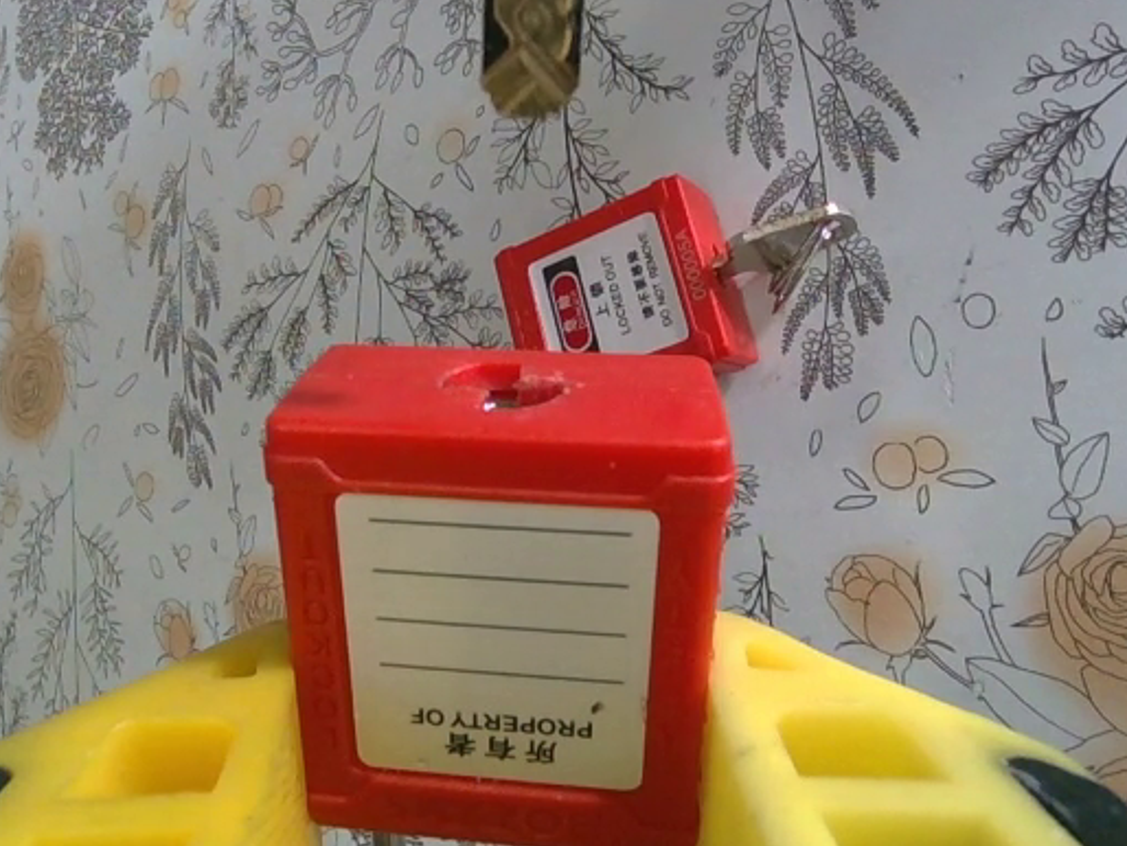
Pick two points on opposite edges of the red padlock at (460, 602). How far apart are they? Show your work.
Real size ≈ 3.6 cm
Opposite edges: (287, 597), (712, 611)
Size in pixels = √((712 - 287)² + (611 - 597)²) = 425 px
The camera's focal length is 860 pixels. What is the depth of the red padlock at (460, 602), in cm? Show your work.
Distance = focal length · real size / size in pixels = 860 · 3.6 / 425 = 7.3 cm
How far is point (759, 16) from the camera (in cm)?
18.3
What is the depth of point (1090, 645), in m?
0.142
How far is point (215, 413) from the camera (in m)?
0.259
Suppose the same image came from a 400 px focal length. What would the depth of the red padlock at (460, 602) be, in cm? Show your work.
Distance = focal length · real size / size in pixels = 400 · 3.6 / 425 = 3.4 cm
